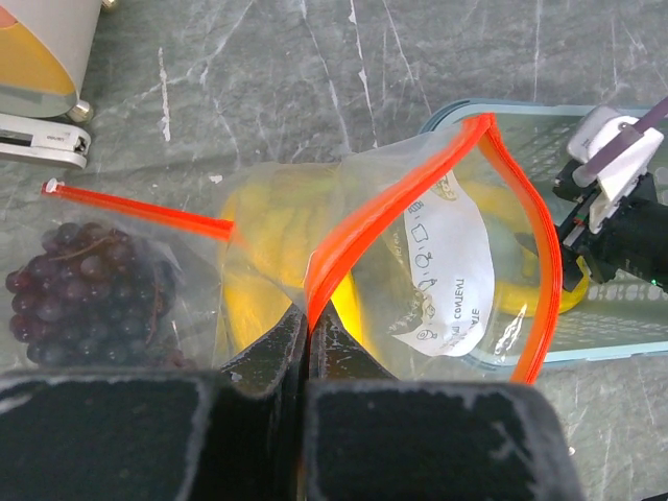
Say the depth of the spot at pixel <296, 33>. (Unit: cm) 46.7 centimetres
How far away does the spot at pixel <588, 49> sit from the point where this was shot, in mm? 534 millimetres
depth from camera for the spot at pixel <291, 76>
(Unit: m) 0.460 metres
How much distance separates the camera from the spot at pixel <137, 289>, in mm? 368 millimetres
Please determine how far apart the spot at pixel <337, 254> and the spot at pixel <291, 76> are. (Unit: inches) 15.5 inches
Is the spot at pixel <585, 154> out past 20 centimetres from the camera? Yes
